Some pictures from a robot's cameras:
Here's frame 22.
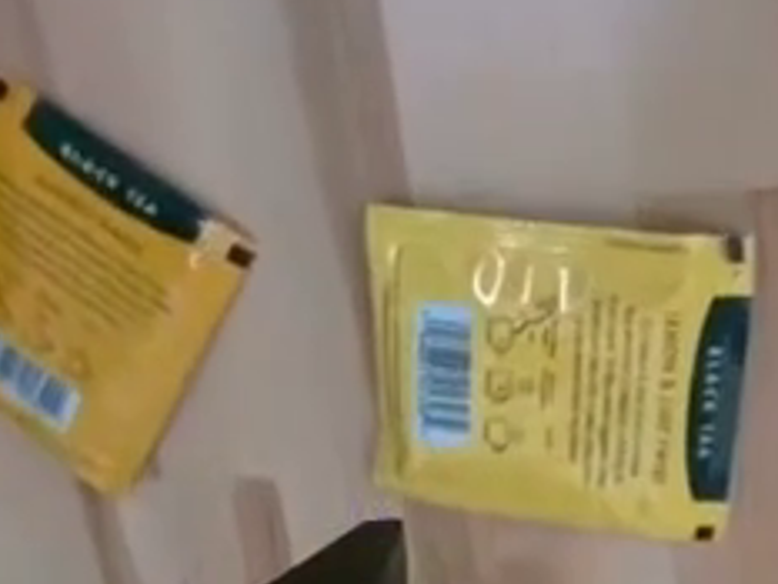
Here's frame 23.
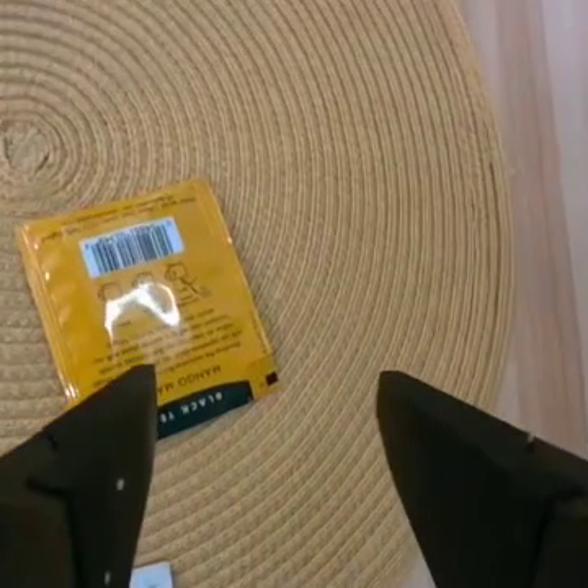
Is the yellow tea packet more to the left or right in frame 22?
right
